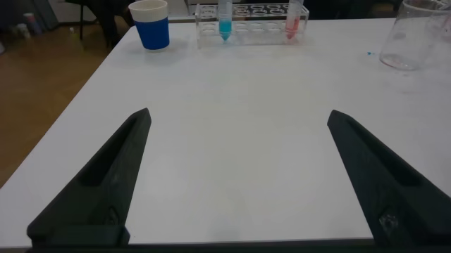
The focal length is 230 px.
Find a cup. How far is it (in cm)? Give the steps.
Pixel: (151, 32)
Endpoints: (136, 26), (168, 24)
Apparent span = √((168 − 136)² + (26 − 24)²) = 32 px
Physical span ≈ 6.3 cm
Depth = focal length × physical span / apparent span = 230 × 6.3 / 32 = 45.3 cm
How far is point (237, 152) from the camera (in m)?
0.289
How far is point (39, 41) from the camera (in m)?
2.416
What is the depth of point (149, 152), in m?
0.293
